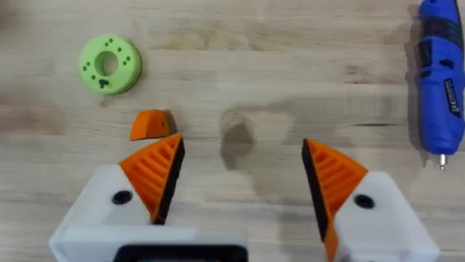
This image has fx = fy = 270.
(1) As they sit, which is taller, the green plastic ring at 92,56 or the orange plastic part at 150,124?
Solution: The orange plastic part
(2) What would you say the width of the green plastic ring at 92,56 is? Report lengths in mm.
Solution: 92mm
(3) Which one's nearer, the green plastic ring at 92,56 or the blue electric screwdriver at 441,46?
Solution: The blue electric screwdriver
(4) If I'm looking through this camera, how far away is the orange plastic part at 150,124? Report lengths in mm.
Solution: 341mm
